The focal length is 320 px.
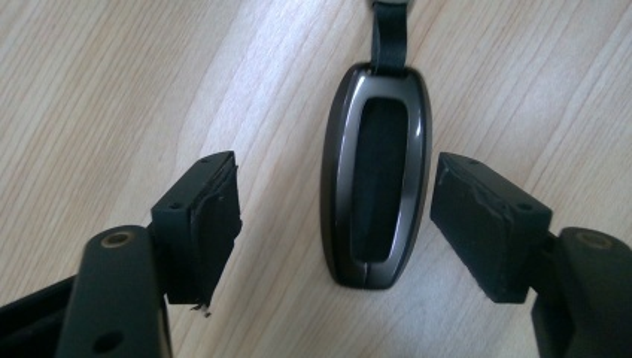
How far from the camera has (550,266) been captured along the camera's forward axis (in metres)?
0.07

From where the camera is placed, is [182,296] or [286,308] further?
[286,308]

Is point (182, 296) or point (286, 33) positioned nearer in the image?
point (182, 296)

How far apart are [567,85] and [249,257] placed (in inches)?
6.25

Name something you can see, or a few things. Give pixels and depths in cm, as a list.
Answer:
- dark glossy oval key fob [377,173]: 12.8 cm

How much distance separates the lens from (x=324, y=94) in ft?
0.46

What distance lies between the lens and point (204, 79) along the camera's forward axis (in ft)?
0.46

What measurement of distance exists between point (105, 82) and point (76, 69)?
1.3 cm

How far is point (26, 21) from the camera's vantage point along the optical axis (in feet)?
0.45

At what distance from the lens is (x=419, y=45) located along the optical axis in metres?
0.14

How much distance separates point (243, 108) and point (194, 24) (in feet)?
0.13

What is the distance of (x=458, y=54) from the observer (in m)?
0.14

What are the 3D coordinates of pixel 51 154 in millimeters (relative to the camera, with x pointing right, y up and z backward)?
(-116, 11, -140)

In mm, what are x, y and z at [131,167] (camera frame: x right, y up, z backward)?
(-81, 5, -141)

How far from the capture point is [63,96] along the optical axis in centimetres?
13.9

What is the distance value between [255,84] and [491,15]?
10.5cm

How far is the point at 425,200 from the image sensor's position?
144 millimetres
